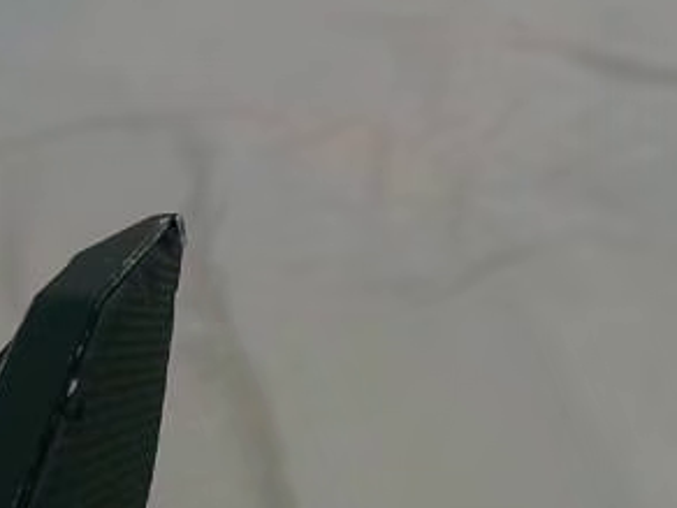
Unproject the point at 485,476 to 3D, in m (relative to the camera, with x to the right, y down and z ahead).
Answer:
(0.042, 0.062, 0.274)

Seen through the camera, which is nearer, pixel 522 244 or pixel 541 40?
pixel 522 244

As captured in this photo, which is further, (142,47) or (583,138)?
(142,47)

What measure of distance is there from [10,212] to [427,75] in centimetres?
19.9

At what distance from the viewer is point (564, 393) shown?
0.944 ft

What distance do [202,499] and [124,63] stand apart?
28.9 cm

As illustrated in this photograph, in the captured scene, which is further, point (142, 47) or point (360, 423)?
point (142, 47)

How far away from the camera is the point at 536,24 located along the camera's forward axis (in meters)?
0.453

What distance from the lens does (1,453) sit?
75mm

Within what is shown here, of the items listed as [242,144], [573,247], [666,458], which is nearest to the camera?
[666,458]

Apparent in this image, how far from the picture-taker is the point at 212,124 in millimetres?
445

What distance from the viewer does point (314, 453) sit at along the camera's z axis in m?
0.293

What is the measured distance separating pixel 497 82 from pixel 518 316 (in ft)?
0.480

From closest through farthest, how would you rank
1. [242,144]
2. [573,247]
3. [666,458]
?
[666,458], [573,247], [242,144]

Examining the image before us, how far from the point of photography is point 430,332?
31.8 cm

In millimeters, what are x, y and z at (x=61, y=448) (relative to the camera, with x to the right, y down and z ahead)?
(-22, 15, 77)

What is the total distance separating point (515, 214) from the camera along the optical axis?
0.352 metres

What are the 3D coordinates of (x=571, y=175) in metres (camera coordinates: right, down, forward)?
(0.091, -0.031, 0.362)

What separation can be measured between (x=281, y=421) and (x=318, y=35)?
0.819 feet

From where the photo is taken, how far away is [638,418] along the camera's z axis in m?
0.276

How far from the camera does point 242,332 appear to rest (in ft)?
1.106

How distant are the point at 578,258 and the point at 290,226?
11.3cm

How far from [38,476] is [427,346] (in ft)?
0.806
